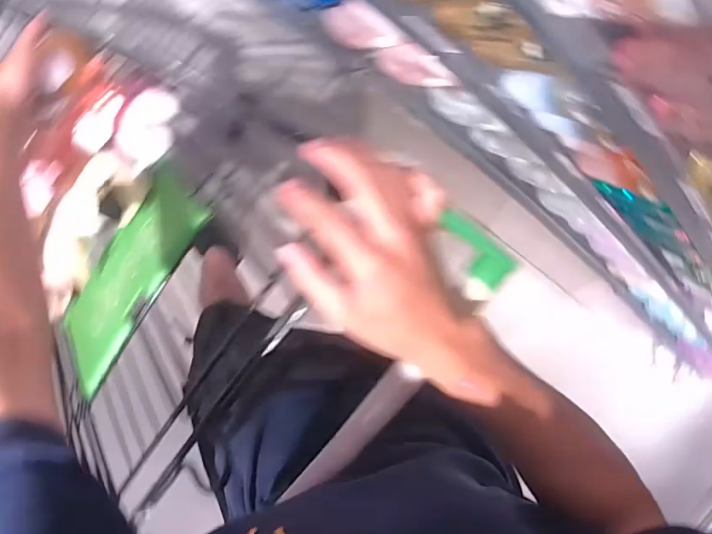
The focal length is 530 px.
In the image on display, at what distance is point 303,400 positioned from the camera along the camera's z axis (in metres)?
0.61

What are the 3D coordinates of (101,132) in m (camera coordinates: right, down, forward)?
(-0.261, -0.138, 0.482)

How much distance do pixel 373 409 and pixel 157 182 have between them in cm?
37.9

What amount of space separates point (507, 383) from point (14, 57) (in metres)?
0.52

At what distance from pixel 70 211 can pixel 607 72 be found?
0.68m

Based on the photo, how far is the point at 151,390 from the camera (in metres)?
0.72

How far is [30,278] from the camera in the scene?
327mm

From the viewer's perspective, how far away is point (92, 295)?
1.945 ft

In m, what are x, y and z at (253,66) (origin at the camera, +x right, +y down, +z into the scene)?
(-0.226, -0.448, 1.096)

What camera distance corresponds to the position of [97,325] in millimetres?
557

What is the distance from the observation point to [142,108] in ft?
1.75

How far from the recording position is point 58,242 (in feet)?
1.87

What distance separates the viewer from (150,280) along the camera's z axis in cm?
52.6

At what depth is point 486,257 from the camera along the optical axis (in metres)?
0.39

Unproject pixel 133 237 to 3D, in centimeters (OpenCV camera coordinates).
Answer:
(-26.2, -3.3, 58.1)
